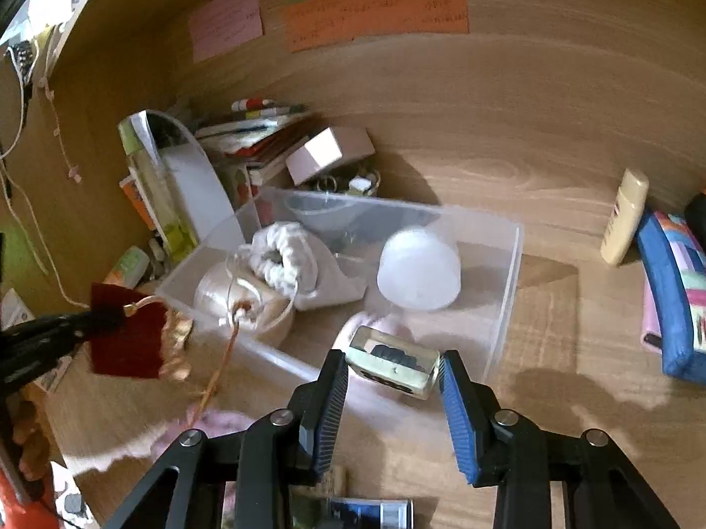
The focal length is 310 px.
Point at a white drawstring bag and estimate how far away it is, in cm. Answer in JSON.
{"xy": [296, 263], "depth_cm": 21.3}
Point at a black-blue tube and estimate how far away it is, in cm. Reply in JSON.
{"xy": [365, 528], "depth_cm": 12.9}
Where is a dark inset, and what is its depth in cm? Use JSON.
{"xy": [384, 353], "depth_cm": 11.8}
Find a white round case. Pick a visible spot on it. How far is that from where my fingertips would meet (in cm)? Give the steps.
Where the fingertips would meet: at (393, 369), depth ≈ 12.9 cm
White round case: at (417, 268), depth ≈ 22.9 cm
Ahead = object depth − fingertip depth = 22.9 − 12.9 = 10.0 cm
Right of the fingertips ≈ 1.9 cm
Down from the fingertips ≈ -4.8 cm
Straight-line distance = √(ahead² + right² + down²) = √(10.0² + 1.9² + (-4.8)²) = 11.3 cm
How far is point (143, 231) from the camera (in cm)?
36.9
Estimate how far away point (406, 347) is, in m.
0.118
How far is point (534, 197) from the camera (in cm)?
30.6
